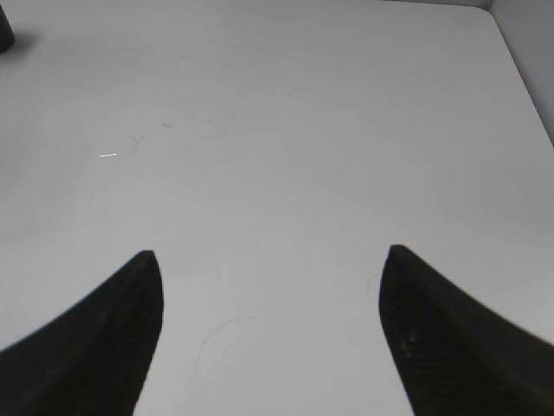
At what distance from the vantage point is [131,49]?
0.517 meters

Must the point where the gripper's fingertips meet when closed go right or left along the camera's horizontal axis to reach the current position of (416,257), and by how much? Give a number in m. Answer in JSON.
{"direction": "right", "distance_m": 0.037}

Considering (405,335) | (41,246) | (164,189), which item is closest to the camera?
(405,335)

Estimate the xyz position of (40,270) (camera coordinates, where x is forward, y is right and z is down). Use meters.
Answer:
(0.336, -0.187, 0.062)

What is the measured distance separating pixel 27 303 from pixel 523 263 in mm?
393

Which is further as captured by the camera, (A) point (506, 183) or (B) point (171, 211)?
(A) point (506, 183)

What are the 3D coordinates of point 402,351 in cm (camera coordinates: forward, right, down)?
(10.7, 3.1, 4.0)

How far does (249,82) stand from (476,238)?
0.289 meters

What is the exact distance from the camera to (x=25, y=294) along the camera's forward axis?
1.061 ft

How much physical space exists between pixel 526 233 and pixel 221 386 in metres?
0.287

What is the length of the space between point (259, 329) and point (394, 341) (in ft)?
0.706

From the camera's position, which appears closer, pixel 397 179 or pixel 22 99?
pixel 397 179

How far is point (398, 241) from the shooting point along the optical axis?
0.365m

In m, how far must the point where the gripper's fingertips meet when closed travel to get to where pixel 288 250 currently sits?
0.236

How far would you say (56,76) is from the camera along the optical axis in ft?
1.578

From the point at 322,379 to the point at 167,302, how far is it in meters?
0.127

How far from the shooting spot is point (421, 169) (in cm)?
41.7

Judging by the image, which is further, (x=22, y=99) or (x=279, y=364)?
(x=22, y=99)

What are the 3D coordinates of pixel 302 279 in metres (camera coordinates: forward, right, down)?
(0.339, 0.019, 0.070)

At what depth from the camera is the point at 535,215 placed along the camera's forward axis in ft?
1.272

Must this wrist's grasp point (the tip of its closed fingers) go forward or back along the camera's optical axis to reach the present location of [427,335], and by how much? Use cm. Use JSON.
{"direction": "back", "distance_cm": 2.8}

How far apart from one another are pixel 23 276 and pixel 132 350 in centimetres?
28.8

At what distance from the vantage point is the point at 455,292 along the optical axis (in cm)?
9.4

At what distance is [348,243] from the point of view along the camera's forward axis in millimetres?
361

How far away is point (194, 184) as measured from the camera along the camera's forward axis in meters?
0.395

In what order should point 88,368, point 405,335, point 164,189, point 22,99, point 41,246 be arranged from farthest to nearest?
point 22,99 > point 164,189 > point 41,246 > point 405,335 > point 88,368

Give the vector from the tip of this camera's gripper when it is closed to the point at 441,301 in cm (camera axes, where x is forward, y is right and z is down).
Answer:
(-3.1, 3.5, -0.3)
